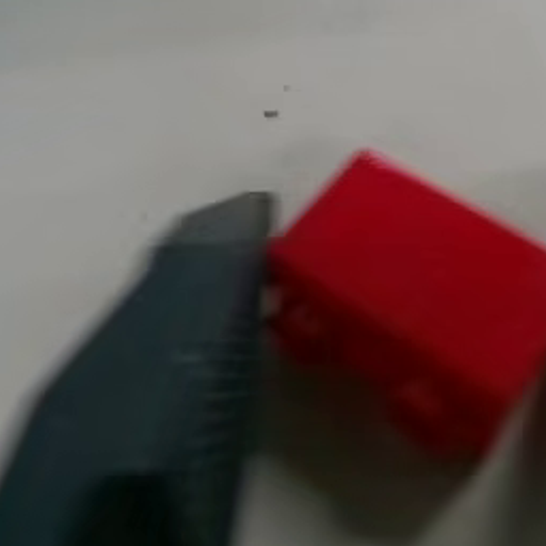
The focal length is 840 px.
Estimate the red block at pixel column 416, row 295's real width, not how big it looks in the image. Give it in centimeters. 3.3 centimeters or so.
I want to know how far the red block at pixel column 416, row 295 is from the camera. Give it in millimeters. It's roughly 95 millimeters from the lens.
